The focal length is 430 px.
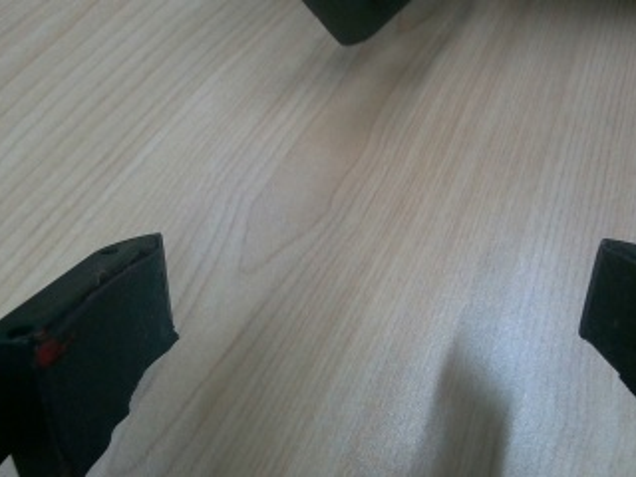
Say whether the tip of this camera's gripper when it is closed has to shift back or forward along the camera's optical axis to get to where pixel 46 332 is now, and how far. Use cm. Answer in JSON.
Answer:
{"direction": "back", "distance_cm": 5.5}

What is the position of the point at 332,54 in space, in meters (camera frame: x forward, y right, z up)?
(0.177, 0.006, 0.076)

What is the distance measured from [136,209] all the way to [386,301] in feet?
0.272

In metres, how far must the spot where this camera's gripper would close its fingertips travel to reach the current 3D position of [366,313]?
0.017

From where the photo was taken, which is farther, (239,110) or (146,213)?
(239,110)

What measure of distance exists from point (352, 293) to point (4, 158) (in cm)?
12.4

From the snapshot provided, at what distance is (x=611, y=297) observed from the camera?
8.0cm

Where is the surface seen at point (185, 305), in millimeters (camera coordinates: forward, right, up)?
(123, -37, -19)

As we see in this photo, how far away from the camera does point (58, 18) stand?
18.2cm

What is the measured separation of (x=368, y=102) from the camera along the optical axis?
16.4cm

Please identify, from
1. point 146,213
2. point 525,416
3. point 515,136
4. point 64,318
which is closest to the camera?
point 64,318

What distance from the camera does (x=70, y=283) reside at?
70 millimetres

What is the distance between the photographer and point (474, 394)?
11.2 centimetres

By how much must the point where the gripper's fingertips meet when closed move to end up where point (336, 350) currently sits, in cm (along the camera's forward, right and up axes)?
(0.5, -0.9, -2.3)

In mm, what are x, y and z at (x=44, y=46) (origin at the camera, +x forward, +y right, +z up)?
(174, -108, 76)

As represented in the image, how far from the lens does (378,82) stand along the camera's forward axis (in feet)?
0.557

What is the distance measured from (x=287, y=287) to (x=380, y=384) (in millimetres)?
38

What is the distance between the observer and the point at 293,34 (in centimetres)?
18.3

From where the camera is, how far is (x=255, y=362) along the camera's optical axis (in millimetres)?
116

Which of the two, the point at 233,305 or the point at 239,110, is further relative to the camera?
the point at 239,110

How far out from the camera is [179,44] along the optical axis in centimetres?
17.8

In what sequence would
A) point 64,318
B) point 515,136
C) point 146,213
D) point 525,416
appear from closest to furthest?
point 64,318, point 525,416, point 146,213, point 515,136

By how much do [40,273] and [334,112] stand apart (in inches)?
4.29

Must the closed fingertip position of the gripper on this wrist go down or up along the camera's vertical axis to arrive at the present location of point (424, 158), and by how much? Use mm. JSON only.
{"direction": "up", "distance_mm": 36}

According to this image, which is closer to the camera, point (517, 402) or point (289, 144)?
point (517, 402)

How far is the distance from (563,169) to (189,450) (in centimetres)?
14.8

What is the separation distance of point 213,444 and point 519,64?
0.595 feet
